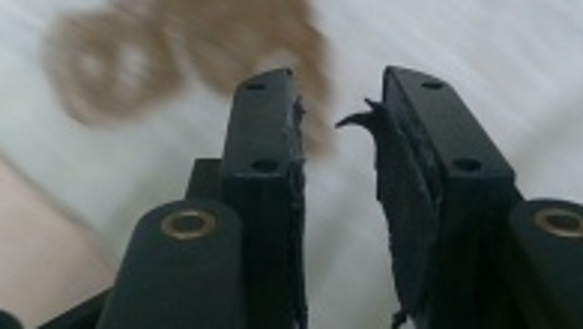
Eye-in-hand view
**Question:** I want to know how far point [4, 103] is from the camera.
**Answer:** 13.5 centimetres.

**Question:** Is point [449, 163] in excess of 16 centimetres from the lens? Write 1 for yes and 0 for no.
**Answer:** 0

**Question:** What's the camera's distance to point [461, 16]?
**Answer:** 15.0 centimetres.

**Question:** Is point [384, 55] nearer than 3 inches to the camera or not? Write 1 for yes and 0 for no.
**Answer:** 0

